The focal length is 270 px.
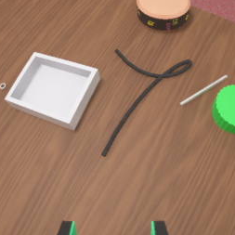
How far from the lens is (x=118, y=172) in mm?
312

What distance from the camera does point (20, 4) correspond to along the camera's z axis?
468 millimetres

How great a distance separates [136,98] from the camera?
352 mm

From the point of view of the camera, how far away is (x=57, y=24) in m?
0.429

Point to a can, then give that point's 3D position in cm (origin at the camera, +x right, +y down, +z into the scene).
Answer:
(162, 7), at (6.7, -16.6, 37.4)

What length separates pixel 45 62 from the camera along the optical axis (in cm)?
38.0

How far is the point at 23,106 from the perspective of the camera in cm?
33.8

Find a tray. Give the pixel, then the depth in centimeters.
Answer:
(54,89), 36.8 centimeters

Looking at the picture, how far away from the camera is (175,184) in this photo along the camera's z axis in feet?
0.981

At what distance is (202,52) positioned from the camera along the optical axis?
0.375 meters
